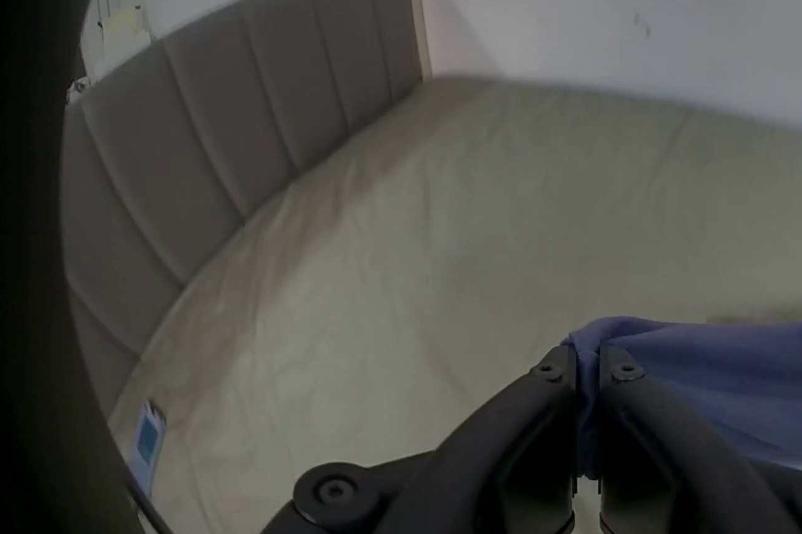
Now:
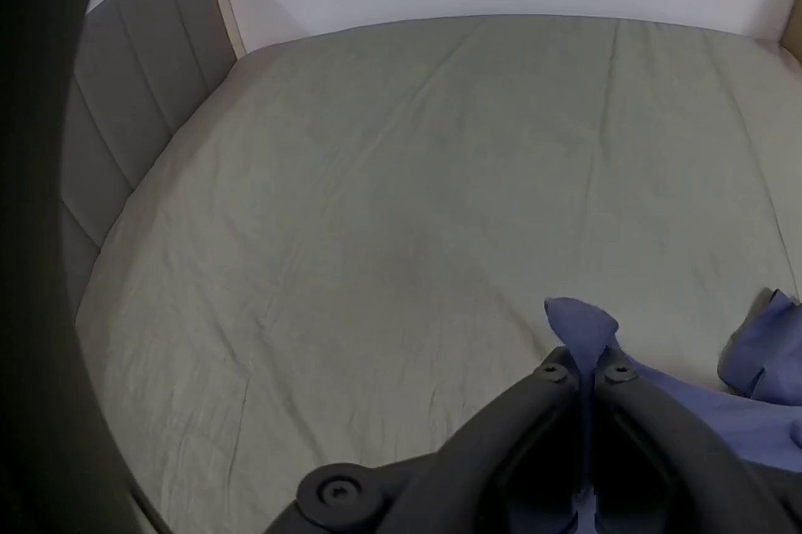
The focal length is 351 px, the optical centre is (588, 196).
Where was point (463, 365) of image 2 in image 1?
hidden
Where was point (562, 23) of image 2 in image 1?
[760, 128]
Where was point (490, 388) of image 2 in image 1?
hidden
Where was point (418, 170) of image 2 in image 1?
[670, 267]
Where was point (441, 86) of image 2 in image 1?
[670, 179]
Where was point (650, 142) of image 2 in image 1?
out of view
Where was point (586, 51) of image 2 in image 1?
[788, 166]
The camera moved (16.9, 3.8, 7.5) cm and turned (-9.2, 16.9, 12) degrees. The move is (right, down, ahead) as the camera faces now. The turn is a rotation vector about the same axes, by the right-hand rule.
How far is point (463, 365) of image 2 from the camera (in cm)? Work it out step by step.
In image 1: hidden, so can't triangulate
Depth ≈ 23.1 cm
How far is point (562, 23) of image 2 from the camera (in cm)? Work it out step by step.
In image 1: (760, 128)
Lens distortion: too large to triangulate
Depth ≈ 68.0 cm
